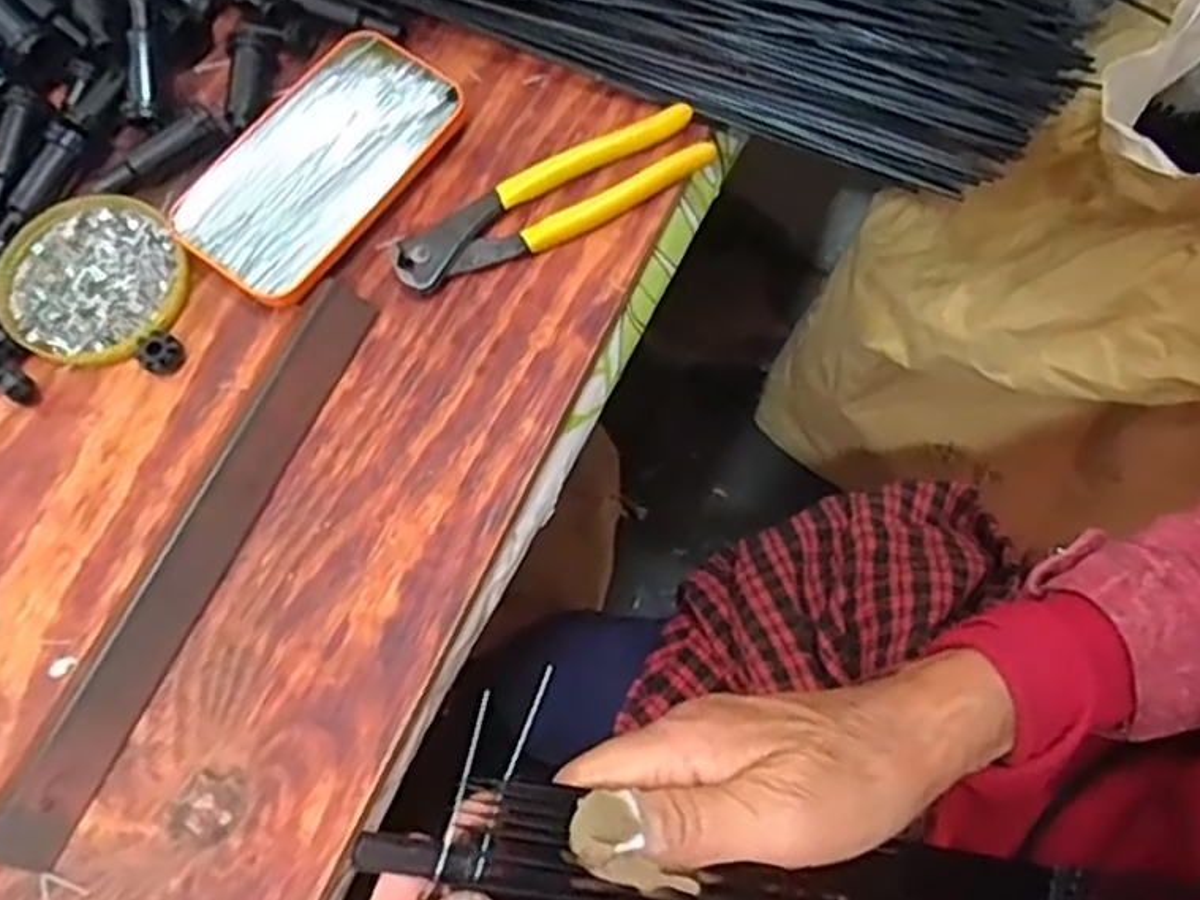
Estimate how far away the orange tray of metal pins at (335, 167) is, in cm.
47.6
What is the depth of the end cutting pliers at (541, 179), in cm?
47.7
